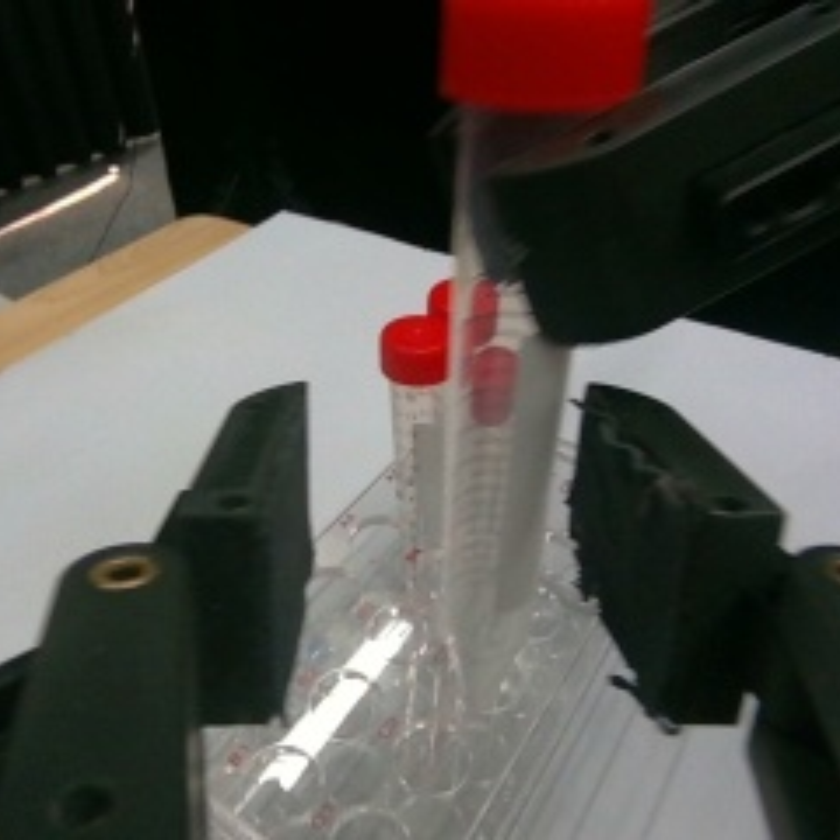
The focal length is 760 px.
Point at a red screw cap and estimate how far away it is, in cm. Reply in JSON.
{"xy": [540, 57], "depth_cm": 7.6}
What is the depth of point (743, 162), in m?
0.08
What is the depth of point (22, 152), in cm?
218.0
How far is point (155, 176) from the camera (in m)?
2.31
